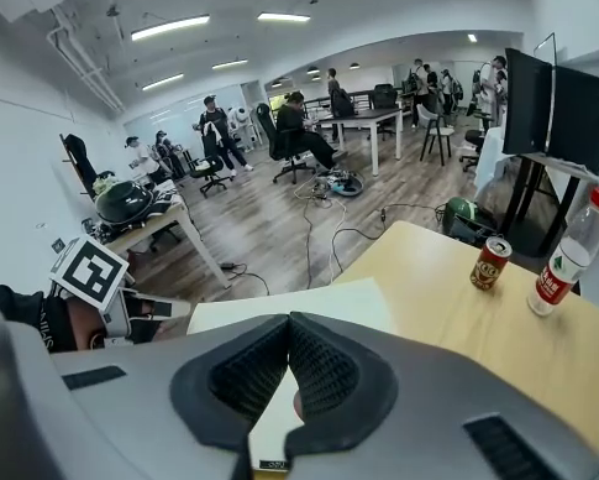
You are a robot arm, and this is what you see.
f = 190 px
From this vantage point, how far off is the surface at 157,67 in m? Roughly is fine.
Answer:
3.0
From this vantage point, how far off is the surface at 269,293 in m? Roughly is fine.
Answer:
1.3
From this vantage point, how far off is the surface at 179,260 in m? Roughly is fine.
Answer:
1.8
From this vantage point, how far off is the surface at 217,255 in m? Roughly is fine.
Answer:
1.7
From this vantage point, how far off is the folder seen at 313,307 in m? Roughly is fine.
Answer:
0.3
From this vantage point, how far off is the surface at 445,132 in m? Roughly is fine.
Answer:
1.9
